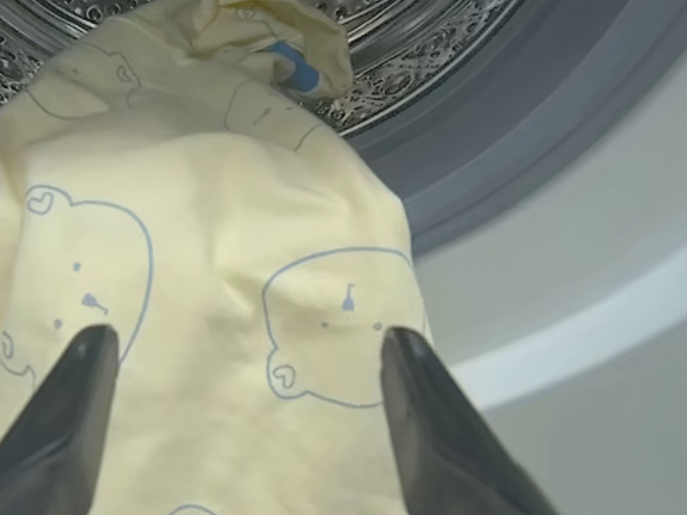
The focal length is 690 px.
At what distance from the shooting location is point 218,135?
244mm

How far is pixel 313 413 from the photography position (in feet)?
0.871

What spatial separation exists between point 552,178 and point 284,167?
95mm

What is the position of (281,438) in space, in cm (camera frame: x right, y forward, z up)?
(-2.4, 26.7, -7.0)

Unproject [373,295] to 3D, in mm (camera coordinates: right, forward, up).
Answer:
(10, 252, -14)

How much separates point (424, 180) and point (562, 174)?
4.8 centimetres

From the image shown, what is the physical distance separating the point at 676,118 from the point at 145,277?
0.185 metres

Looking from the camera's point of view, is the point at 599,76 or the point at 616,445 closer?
the point at 599,76

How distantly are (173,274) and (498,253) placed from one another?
0.126 metres

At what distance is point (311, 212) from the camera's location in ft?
0.805

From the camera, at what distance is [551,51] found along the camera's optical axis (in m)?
0.234

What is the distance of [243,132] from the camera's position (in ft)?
0.822

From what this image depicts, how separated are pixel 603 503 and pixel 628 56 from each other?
267mm

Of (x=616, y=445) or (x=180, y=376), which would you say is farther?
(x=616, y=445)

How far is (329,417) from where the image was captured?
26.7cm

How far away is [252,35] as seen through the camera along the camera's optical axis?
0.282 metres

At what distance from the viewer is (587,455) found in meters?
0.355

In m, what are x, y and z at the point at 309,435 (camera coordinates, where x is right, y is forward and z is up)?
(-0.013, 0.268, -0.069)

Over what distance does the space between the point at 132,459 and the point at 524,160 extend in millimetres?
172

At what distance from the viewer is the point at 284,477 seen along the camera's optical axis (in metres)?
0.273
